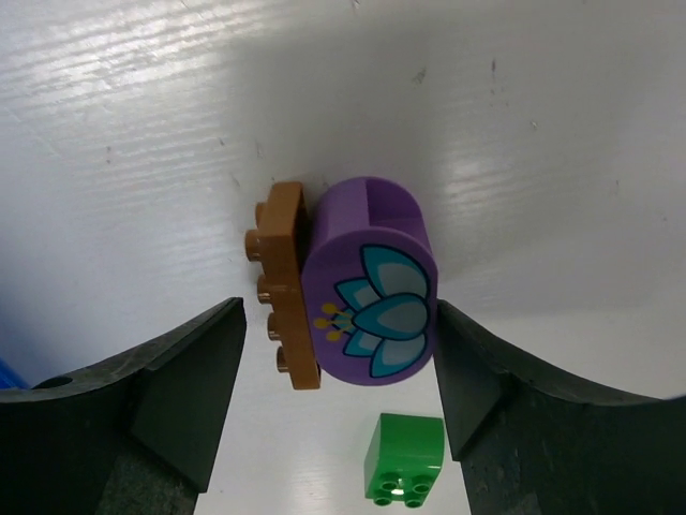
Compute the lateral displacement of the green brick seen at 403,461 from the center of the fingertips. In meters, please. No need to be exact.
0.03 right

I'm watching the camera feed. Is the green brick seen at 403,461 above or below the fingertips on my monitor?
below

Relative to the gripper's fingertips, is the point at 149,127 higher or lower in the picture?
higher

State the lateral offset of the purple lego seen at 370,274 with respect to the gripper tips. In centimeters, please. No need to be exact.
1 right

